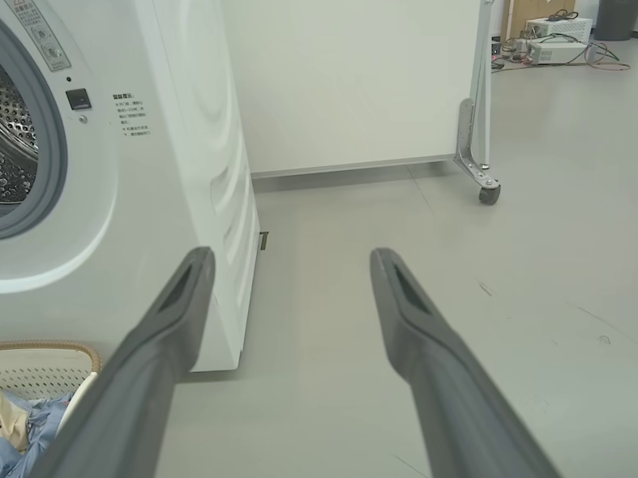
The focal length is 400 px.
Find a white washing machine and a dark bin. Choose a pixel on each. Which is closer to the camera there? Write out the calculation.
White washing machine: pixel (2, 123), depth ≈ 69.1 cm
Dark bin: pixel (621, 2), depth ≈ 214.2 cm
Comparison: 69.1 < 214.2
Answer: white washing machine
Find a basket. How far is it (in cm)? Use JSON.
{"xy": [34, 368], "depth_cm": 56.0}
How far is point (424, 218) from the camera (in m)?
0.933
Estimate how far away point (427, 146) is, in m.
1.055
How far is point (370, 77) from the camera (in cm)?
96.1
